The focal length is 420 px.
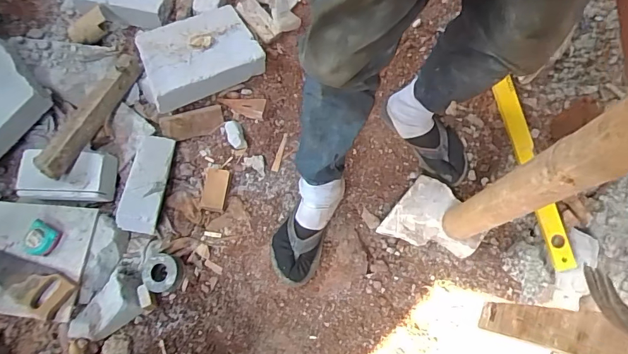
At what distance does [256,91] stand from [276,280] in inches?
18.69

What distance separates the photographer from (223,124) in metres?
1.037

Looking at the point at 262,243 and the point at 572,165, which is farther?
the point at 262,243

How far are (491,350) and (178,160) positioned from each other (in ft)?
2.739

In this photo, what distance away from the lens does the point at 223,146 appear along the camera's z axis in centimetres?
102.4

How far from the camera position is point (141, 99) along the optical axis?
1.036 metres

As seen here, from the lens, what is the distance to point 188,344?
0.904m

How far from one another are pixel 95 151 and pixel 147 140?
11.3cm

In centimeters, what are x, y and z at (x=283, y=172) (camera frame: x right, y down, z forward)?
(-7.4, -1.2, 102.7)

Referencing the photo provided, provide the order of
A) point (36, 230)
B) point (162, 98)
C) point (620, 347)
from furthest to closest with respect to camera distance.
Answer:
point (162, 98) > point (36, 230) > point (620, 347)

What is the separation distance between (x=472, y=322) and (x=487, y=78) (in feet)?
1.776

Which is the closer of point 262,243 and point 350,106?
point 350,106

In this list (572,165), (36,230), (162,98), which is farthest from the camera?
(162,98)

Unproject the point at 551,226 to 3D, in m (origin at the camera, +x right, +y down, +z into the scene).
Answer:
(0.581, 0.121, 1.034)

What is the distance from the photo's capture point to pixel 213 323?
91.8 cm

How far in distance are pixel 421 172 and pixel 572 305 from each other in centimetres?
53.1

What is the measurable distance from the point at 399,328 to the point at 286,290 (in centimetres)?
26.0

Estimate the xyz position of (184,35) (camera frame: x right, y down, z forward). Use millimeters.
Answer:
(-314, -345, 1026)

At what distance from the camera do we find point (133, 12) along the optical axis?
1.052m

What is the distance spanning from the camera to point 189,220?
959 millimetres

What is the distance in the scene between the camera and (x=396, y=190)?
3.396 ft

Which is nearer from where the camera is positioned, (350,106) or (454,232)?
(350,106)

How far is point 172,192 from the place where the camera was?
992 mm
